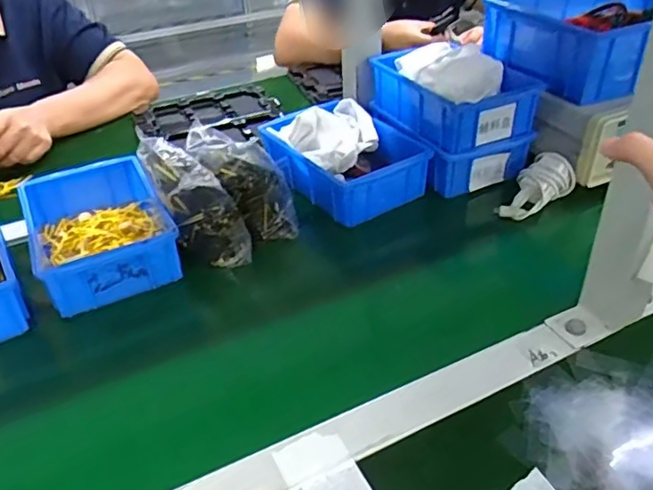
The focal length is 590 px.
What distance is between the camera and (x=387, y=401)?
1.598 feet

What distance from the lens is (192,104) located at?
3.346 feet

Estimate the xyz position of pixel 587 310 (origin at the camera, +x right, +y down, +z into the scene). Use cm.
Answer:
(24.5, 6.1, 55.0)

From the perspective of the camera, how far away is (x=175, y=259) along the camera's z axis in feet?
1.987

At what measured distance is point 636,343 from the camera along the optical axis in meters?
0.631

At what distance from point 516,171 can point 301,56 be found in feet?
1.809

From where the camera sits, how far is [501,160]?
75.8 centimetres

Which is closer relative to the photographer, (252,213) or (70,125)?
(252,213)

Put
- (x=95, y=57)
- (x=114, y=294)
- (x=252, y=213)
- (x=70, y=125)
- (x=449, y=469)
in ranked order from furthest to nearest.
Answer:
(x=95, y=57), (x=70, y=125), (x=252, y=213), (x=114, y=294), (x=449, y=469)

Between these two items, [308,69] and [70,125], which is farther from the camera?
[308,69]

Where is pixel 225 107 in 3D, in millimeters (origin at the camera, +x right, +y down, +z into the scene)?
(-169, -232, 997)

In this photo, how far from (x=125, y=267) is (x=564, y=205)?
1.755ft

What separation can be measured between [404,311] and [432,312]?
0.048 meters

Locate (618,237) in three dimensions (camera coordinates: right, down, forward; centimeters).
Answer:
(23.4, -0.6, 46.9)

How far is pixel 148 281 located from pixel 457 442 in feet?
1.127

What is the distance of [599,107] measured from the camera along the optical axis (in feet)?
2.134

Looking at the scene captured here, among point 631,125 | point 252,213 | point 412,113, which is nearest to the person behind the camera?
point 631,125

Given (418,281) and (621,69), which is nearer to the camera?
(621,69)

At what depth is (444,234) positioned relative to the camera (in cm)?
83.3

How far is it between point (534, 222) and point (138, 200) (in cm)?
50.3

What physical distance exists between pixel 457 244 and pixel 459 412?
1.329ft

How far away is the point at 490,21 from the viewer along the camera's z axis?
79.7 centimetres

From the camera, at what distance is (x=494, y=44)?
808mm
